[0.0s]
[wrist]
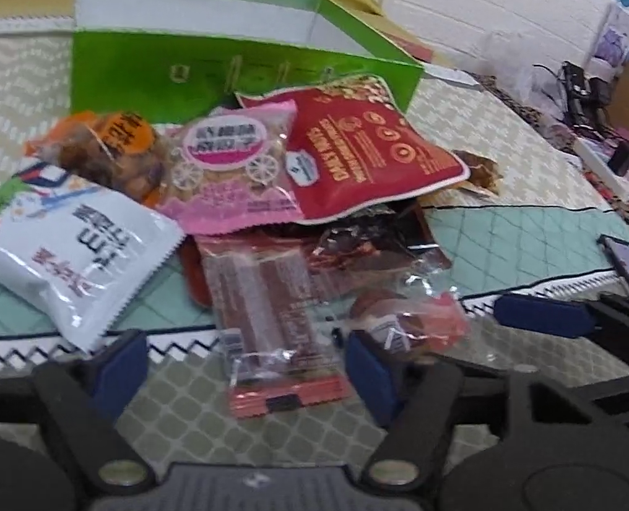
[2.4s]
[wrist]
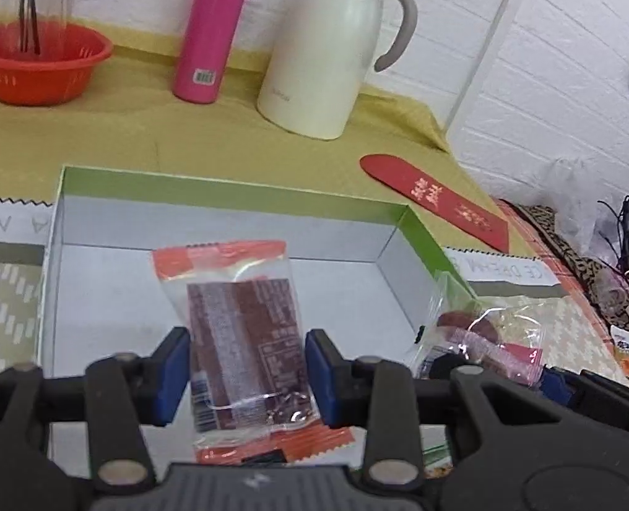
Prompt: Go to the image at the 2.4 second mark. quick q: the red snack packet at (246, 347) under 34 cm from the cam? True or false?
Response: true

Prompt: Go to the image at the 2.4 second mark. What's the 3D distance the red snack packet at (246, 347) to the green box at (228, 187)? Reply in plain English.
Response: They're about 18.5 cm apart.

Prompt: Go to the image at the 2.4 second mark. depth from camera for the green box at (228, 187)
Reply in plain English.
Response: Around 31.5 cm.

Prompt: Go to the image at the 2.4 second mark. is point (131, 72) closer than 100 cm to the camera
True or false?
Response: true

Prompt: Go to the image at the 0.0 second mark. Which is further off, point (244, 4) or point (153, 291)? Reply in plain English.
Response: Point (244, 4), by depth.

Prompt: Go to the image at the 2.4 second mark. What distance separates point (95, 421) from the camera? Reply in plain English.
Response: Approximately 7.0 cm.

